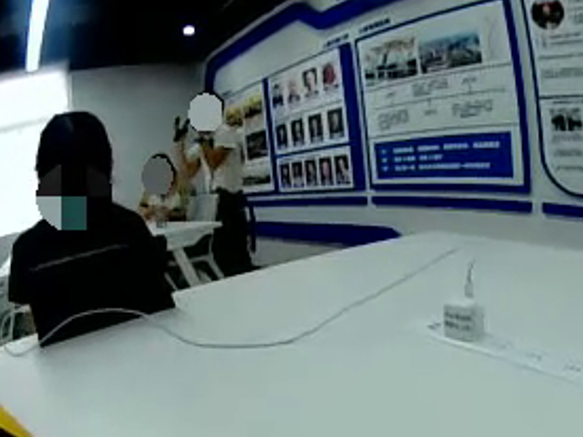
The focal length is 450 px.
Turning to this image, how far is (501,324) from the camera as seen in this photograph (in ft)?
1.48

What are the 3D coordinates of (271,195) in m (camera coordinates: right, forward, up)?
(-0.189, 4.211, 0.224)

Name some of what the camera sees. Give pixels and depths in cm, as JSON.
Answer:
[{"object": "table", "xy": [330, 393], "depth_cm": 34.1}]

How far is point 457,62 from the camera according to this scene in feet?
7.58

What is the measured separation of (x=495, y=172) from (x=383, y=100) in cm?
93.1

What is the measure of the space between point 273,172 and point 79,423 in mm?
3821

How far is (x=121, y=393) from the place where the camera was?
38.4 centimetres

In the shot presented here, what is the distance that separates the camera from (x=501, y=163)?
2189mm

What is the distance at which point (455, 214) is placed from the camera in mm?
2511

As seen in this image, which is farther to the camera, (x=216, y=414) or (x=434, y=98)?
(x=434, y=98)

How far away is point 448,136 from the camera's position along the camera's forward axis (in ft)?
8.03

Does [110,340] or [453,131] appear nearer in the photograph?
[110,340]

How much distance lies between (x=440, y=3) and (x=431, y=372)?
8.334 ft

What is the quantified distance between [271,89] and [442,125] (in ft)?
6.12

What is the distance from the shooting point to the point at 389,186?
293.2 centimetres

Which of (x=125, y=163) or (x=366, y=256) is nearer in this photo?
(x=366, y=256)

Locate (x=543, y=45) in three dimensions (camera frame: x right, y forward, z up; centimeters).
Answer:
(119.8, 184.7, 94.6)

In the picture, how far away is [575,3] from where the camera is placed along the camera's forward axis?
64.97 inches
